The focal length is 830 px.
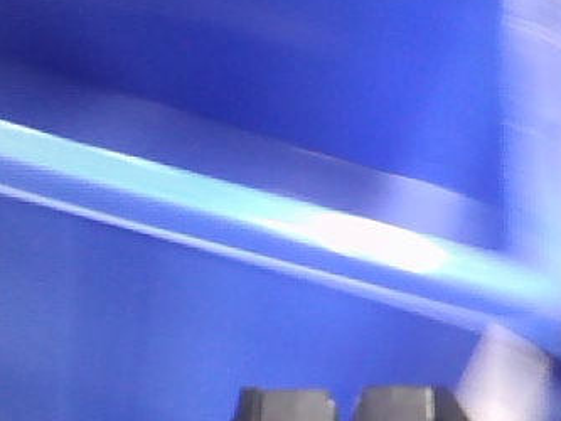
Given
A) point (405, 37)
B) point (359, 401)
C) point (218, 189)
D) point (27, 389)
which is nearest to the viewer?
point (359, 401)

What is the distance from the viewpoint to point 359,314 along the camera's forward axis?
0.252 m

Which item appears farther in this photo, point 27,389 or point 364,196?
point 364,196

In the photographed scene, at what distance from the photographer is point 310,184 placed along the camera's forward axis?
550mm

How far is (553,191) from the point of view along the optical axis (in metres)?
0.277

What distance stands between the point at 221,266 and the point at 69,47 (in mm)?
374

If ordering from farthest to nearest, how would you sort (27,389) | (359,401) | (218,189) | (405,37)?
(405,37) → (27,389) → (218,189) → (359,401)

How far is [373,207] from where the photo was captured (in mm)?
544

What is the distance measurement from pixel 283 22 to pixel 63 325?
0.946ft

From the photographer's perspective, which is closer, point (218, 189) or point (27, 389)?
point (218, 189)

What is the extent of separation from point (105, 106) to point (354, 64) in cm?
17.8

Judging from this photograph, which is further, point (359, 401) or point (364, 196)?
point (364, 196)

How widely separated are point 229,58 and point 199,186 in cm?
31.8

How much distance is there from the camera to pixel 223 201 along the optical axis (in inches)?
9.58

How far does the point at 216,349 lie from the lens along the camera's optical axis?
0.283m

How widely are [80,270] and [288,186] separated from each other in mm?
284

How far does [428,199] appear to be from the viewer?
547mm

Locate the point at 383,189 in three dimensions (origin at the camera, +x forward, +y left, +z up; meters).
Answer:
(0.550, -0.068, 0.014)

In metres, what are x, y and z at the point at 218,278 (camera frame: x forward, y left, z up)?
(0.259, 0.019, -0.021)

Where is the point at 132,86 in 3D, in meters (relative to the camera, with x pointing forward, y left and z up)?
(0.588, 0.102, 0.086)

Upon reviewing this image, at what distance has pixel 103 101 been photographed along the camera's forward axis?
0.588m

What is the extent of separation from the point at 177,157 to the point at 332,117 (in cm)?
10.7

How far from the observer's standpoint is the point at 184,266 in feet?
0.852
